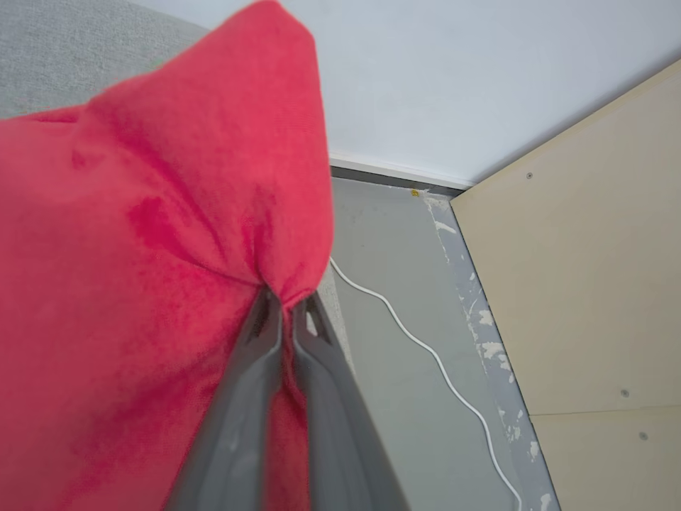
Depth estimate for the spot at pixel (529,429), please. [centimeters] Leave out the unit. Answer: 79.8
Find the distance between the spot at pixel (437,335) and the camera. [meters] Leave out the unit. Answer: 0.769
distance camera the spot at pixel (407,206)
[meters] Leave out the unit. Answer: 0.910
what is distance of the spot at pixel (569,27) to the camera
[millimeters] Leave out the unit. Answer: 546
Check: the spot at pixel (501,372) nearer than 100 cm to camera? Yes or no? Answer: yes
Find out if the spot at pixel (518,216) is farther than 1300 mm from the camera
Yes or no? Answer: no
